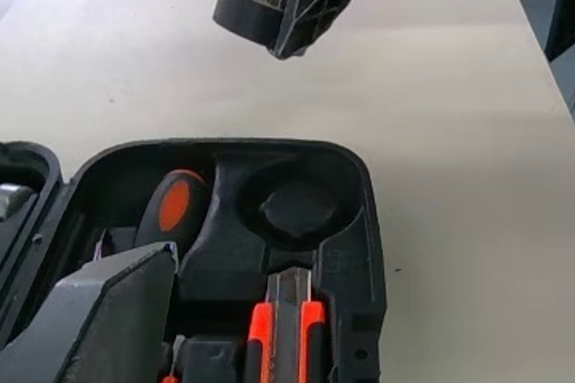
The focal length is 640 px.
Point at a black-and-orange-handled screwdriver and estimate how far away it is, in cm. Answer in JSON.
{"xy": [175, 210], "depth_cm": 27.7}
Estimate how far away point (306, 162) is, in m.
0.305
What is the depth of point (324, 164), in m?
0.302
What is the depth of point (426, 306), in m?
0.270
